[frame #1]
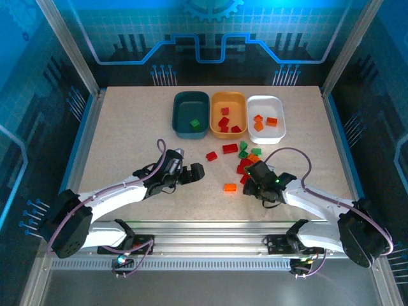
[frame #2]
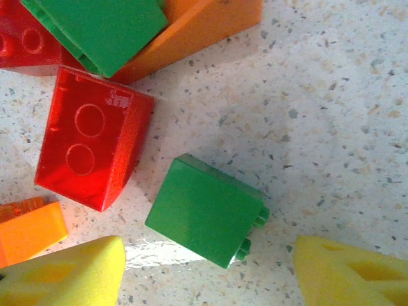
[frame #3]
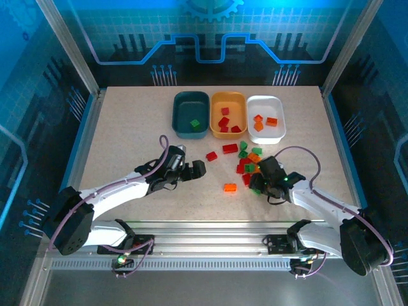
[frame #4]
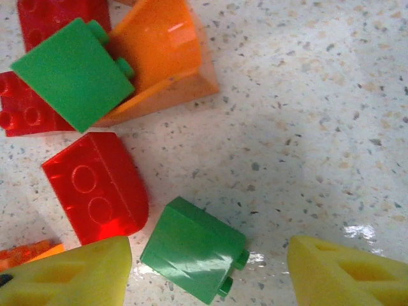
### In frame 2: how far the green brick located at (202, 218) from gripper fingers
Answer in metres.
Looks like 0.011 m.

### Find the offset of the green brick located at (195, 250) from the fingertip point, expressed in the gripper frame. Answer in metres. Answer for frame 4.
Estimate: 0.006 m left, 0.013 m down and 0.011 m forward.

